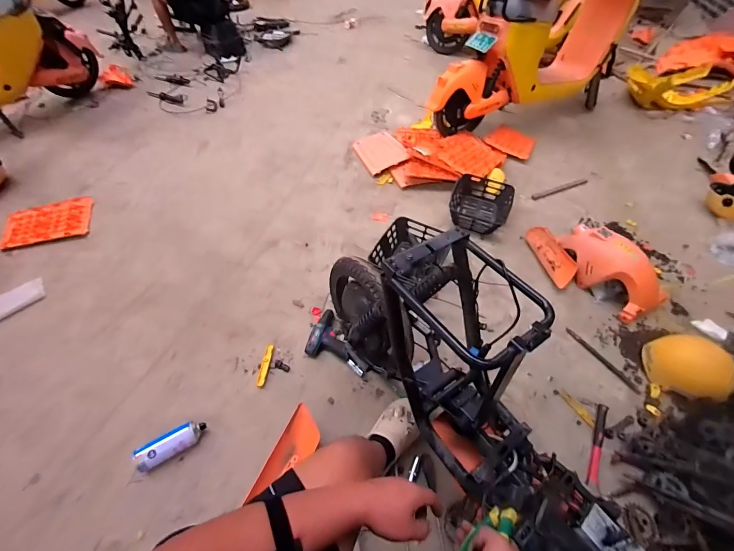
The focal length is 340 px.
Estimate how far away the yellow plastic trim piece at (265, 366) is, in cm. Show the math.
Edge pixels: (271, 344), (258, 388)
Real size ≈ 15.7 cm
Size in the image = √((271 - 258)² + (388 - 344)²) = 46 px
Distance from the camera = focal length · real size / size in the image = 340 · 15.7 / 46 = 116.0 cm
